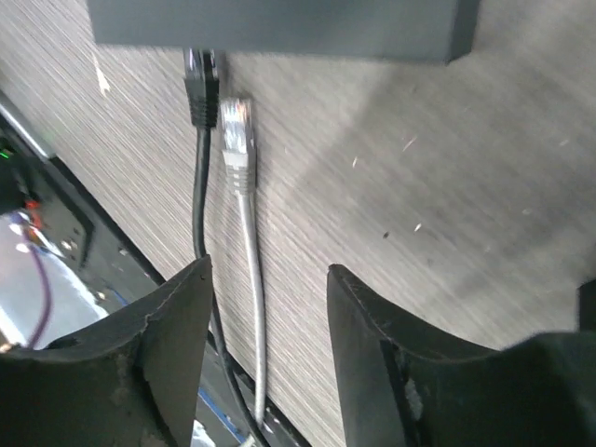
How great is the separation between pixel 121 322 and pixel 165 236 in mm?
184

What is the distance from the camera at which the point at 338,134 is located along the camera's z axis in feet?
0.525

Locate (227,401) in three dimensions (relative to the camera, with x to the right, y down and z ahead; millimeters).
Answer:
(-54, 135, 300)

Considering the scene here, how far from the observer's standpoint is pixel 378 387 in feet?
0.248

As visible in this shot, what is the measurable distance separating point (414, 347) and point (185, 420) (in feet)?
0.235

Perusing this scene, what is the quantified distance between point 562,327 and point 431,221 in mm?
55

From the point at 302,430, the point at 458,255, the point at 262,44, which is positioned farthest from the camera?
the point at 302,430

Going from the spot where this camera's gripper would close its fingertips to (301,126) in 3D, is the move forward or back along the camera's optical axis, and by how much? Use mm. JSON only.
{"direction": "forward", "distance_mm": 19}

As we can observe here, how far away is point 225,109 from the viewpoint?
17.8 cm

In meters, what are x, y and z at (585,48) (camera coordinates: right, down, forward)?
(0.075, -0.046, 0.109)

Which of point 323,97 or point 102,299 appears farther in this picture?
point 102,299

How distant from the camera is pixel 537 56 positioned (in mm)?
115

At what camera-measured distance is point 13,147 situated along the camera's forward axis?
0.323 metres

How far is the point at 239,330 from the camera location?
257 mm

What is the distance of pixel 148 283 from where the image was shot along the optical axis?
299 mm

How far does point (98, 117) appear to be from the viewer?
0.252 meters

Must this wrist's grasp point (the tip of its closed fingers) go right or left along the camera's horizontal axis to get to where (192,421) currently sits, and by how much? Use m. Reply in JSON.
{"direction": "left", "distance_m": 0.019}

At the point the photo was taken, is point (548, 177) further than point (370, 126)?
No

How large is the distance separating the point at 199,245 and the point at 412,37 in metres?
0.152

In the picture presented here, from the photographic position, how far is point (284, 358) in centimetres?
24.2

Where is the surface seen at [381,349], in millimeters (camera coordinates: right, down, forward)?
(15, 23, 74)

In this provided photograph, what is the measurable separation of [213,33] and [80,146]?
0.187m

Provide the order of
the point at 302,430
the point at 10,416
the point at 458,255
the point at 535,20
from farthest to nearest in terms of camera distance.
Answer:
the point at 302,430
the point at 458,255
the point at 535,20
the point at 10,416

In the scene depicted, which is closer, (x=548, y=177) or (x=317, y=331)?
(x=548, y=177)

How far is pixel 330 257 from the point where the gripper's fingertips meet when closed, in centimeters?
4.8

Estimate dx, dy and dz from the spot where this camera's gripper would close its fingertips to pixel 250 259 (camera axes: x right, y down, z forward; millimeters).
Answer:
(-13, 2, 63)

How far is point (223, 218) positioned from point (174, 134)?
0.173 ft
